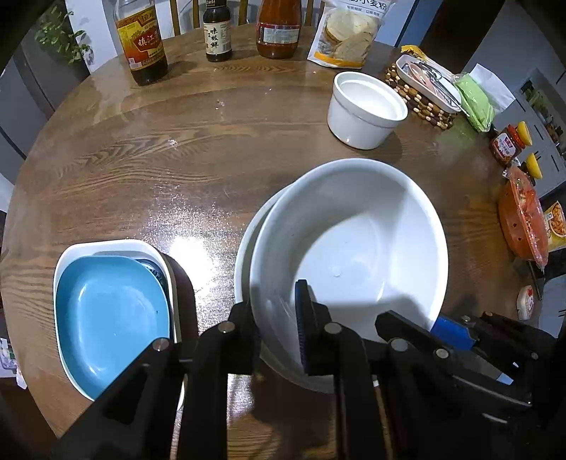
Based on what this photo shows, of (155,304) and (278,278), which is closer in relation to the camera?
(278,278)

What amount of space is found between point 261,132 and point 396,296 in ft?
0.668

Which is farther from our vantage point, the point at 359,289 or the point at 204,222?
the point at 204,222

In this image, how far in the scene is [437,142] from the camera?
10.35 inches

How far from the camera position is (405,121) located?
26.4 cm

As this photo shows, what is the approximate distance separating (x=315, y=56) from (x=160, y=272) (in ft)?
1.250

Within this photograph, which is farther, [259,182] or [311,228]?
[259,182]

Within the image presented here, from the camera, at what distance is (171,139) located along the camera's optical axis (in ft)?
0.676

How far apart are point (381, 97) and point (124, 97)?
381mm

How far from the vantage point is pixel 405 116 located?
17.2 centimetres

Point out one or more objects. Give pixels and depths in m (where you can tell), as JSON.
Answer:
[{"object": "orange packet", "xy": [525, 219]}, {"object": "red sauce bottle", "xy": [279, 32]}, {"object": "white square plate", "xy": [117, 245], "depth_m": 0.134}, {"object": "small dark sauce bottle", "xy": [217, 34]}, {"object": "beaded trivet", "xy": [420, 101], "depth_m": 0.262}, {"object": "white ramekin", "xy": [364, 109], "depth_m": 0.165}]

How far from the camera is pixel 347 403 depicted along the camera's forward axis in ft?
0.142

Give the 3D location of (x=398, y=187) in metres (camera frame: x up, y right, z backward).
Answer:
(0.024, 0.065, -0.108)

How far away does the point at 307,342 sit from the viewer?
72mm

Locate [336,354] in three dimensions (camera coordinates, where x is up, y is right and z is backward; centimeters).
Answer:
(-4.3, 1.8, -6.6)

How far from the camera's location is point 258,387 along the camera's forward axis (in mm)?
141

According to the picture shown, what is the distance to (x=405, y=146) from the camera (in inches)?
9.59

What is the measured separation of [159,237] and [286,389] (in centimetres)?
17.0
